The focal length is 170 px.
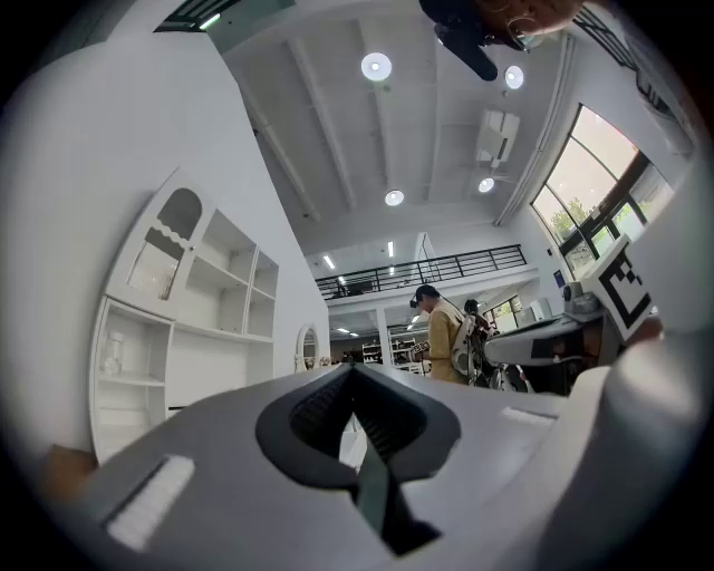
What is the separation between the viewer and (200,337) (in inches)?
29.17

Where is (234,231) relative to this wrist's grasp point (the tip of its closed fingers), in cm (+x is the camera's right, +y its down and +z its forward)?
(-76.1, -37.9, 80.3)

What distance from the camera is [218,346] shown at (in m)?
0.85

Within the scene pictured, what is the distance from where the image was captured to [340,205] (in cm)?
592.1

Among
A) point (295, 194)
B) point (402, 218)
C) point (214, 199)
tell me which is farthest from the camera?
point (402, 218)

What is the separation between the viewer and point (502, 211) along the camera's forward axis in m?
4.92

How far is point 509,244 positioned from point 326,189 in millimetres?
6884

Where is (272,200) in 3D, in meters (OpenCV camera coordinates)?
(-0.959, -0.979, 1.765)

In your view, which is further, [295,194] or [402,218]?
[402,218]

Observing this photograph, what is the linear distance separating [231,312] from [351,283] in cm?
461.1

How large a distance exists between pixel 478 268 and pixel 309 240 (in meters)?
6.01

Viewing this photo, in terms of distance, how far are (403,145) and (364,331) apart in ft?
21.55

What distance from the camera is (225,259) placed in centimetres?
102.5

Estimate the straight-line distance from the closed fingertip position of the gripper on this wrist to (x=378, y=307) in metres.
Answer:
4.83

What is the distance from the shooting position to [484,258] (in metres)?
4.85

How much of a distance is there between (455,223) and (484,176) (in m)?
2.05

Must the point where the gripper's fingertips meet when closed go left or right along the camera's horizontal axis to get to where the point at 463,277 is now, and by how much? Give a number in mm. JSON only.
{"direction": "right", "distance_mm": 3329}

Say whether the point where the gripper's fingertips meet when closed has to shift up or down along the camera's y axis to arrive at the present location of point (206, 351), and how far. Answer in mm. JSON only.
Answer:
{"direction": "down", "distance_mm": 354}

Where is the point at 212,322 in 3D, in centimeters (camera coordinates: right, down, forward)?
(-86.8, 24.8, 84.3)

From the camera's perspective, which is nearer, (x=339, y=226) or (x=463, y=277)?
(x=463, y=277)

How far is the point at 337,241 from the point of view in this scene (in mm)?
5971

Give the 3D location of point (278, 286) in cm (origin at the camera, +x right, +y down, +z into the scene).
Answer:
(-59.6, 2.7, 126.3)

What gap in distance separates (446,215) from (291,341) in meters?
6.56

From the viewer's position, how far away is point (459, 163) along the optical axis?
4194 mm

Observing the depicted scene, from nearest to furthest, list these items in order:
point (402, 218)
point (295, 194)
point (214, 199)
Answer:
1. point (214, 199)
2. point (295, 194)
3. point (402, 218)

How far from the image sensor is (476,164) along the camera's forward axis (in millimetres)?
4109

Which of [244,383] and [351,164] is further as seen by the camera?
[351,164]
